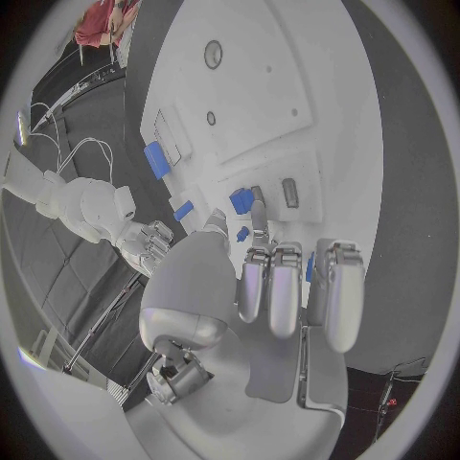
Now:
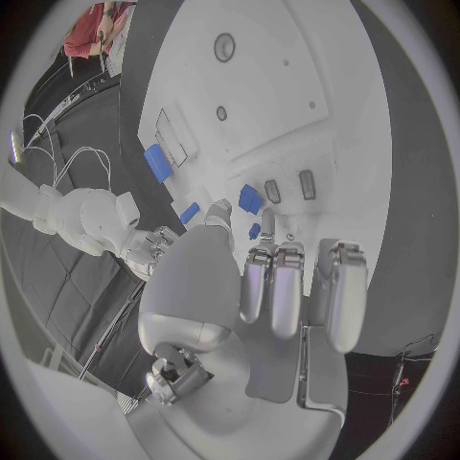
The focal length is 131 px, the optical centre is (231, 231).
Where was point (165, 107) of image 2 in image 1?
[162, 108]
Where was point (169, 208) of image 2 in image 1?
[166, 204]
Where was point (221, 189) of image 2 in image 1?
[212, 190]
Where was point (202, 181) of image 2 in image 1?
[196, 181]
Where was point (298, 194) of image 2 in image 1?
[281, 201]
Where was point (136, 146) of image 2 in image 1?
[138, 141]
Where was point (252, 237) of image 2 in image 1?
[240, 239]
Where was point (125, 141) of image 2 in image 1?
[128, 134]
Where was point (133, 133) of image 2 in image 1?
[136, 129]
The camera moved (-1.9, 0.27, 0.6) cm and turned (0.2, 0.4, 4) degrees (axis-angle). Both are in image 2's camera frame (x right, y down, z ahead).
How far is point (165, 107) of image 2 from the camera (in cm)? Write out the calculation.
In image 1: (162, 108)
Lens distortion: too large to triangulate
Estimated depth ≈ 13.6 cm
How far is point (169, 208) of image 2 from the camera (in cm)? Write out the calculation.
In image 1: (166, 204)
Lens distortion: too large to triangulate
Estimated depth ≈ 42.6 cm
